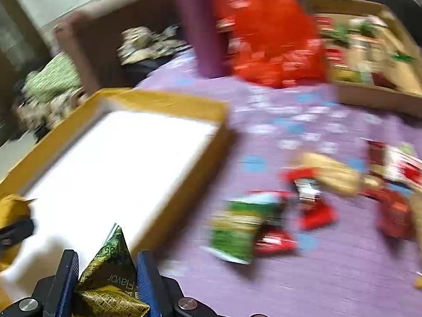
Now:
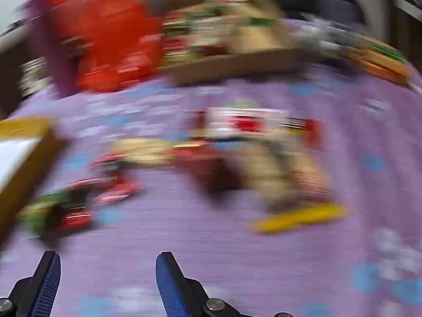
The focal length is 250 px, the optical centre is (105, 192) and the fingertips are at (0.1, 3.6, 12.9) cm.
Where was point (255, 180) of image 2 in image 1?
[420, 235]
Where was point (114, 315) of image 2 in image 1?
out of view
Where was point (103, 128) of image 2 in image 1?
[277, 130]
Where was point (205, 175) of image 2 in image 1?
[400, 225]
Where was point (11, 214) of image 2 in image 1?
[182, 214]
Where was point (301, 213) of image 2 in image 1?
out of view
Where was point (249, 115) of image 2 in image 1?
[413, 164]
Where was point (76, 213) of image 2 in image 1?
[275, 232]
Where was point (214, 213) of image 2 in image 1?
[391, 260]
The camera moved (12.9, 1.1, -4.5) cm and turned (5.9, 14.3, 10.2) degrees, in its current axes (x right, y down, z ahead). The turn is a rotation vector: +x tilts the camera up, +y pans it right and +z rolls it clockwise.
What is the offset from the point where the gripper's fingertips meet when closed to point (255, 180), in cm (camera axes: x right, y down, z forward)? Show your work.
Match in image 1: (420, 235)
Lens distortion: too large to triangulate
Estimated depth ≈ 17.4 cm
Right of the camera ≈ 12.0 cm
Down from the camera ≈ -1.0 cm
From the fingertips = (right, down, depth) - fingertips = (12.0, -1.0, 17.4) - (0.1, 3.6, 12.9) = (11.9, -4.6, 4.5) cm
Would closing now pinch that exact spot? no
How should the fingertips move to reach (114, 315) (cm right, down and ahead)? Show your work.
Match in image 1: out of view, so can't triangulate
Estimated depth ≈ 16.8 cm
Right of the camera ≈ 0.7 cm
Down from the camera ≈ 9.0 cm
From the fingertips = (right, down, depth) - fingertips = (0.7, 9.0, 16.8) - (0.1, 3.6, 12.9) = (0.6, 5.4, 3.9) cm
Would closing now pinch that exact spot? no
